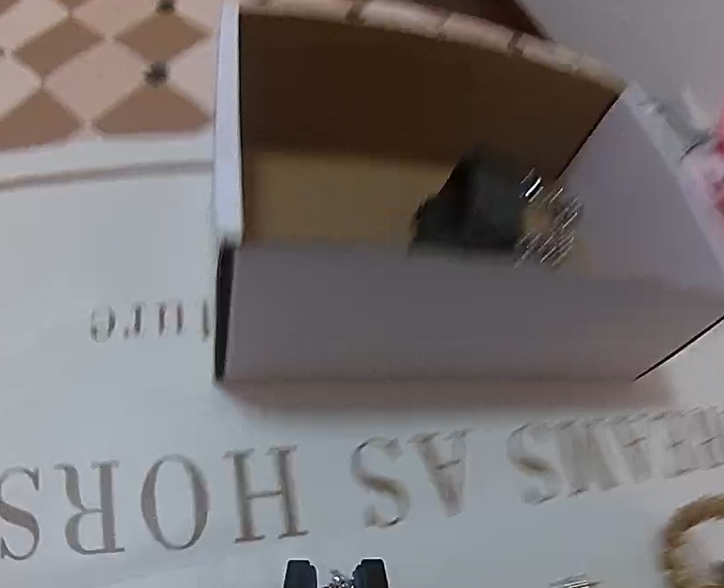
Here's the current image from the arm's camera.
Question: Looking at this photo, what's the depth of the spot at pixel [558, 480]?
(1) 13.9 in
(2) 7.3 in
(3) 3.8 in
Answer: (2) 7.3 in

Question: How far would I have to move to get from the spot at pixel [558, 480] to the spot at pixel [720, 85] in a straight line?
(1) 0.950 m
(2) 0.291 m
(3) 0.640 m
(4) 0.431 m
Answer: (1) 0.950 m

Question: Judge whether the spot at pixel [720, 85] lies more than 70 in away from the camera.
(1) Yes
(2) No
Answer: (2) No

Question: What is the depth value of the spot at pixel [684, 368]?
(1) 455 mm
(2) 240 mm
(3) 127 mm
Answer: (2) 240 mm

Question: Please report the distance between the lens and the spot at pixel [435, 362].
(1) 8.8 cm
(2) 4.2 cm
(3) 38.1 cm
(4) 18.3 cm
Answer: (4) 18.3 cm

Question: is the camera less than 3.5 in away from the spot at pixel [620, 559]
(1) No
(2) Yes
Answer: (1) No

